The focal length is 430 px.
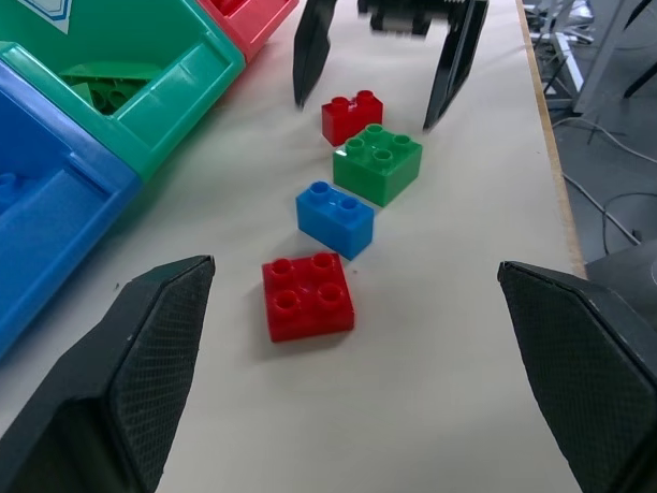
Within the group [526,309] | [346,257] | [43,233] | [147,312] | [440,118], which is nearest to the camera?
[147,312]

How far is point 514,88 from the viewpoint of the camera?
282 millimetres

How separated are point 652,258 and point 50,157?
1.337 ft

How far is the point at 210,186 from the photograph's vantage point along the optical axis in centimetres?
22.7

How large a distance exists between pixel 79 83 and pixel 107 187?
12.0 cm

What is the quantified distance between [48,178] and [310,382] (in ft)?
0.402

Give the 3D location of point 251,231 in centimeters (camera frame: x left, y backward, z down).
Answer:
(3.7, -20.4, -0.7)

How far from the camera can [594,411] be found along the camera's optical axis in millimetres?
69

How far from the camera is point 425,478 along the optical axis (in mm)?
121

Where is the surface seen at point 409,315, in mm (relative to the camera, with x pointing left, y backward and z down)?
(-31, -165, 27)

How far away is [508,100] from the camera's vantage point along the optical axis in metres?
0.271

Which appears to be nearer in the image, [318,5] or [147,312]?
[147,312]

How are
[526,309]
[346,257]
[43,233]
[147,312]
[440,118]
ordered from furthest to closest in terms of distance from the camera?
[440,118], [346,257], [43,233], [526,309], [147,312]

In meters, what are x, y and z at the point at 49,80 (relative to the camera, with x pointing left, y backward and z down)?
(0.110, -0.165, -0.066)

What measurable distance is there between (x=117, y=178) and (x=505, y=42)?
309 mm

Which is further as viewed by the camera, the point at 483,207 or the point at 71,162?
the point at 483,207

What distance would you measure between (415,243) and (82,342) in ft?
0.496

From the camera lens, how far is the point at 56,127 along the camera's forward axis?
0.161 m

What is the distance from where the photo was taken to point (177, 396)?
0.254ft

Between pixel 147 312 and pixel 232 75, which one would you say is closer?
pixel 147 312

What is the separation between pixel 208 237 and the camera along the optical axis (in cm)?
20.1

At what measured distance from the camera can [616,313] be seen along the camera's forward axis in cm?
7.0

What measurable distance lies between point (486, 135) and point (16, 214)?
0.230 meters
